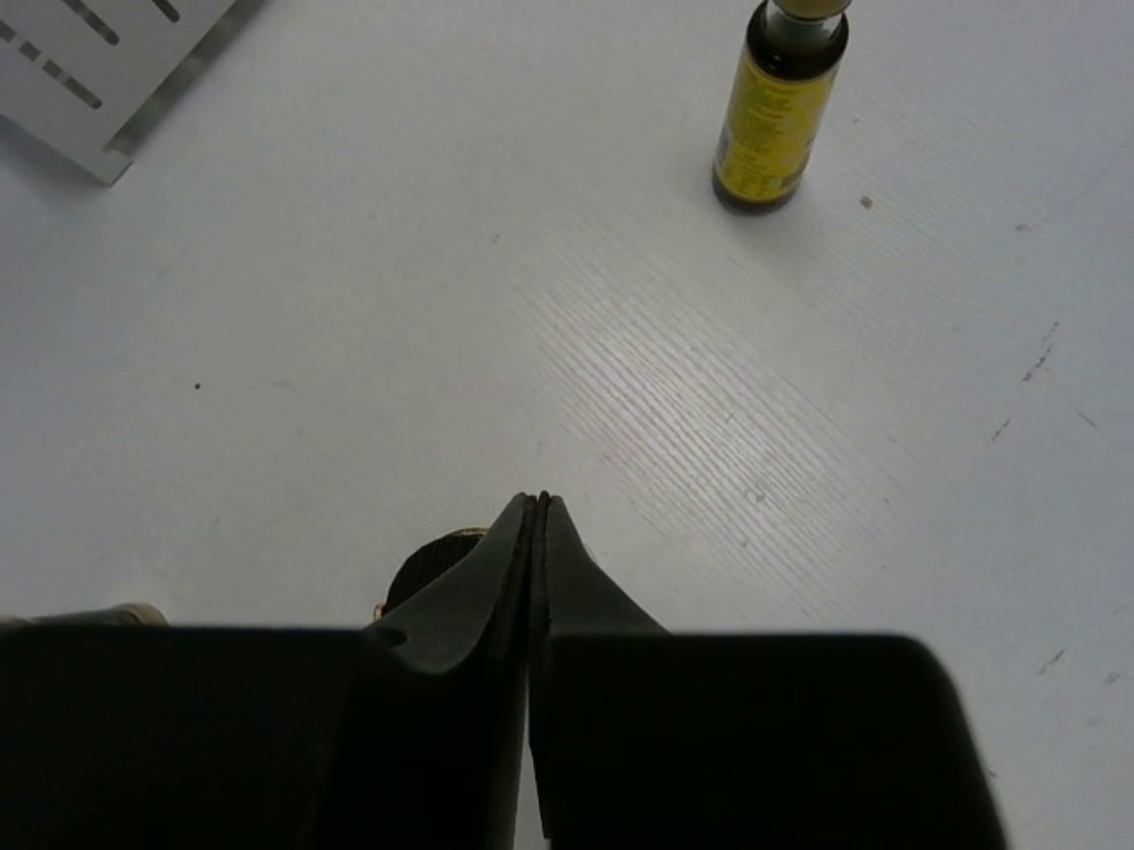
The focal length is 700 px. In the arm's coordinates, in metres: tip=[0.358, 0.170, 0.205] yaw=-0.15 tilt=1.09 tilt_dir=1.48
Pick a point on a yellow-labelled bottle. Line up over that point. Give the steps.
Yellow-labelled bottle: at (798, 36)
Where the gripper would land: (595, 549)
Gap right in the picture ≈ 0.078 m
Gap up in the picture ≈ 0.171 m
Picture right, in the arm's axes = (cos(yaw), sin(yaw)) = (cos(-0.15), sin(-0.15)) = (0.989, -0.149)
Picture up, in the arm's axes = (-sin(yaw), cos(yaw)) = (0.149, 0.989)
Move = gap right × picture right + gap up × picture up = 0.078 × (0.989, -0.149) + 0.171 × (0.149, 0.989) = (0.103, 0.157) m
Target = tip + move = (0.358, 0.170) + (0.103, 0.157) = (0.461, 0.327) m
Distance to move = √(0.103² + 0.157²) = 0.188 m
Lined up before moving (within 0.02 m)? 0.188 ≥ 0.02, so no
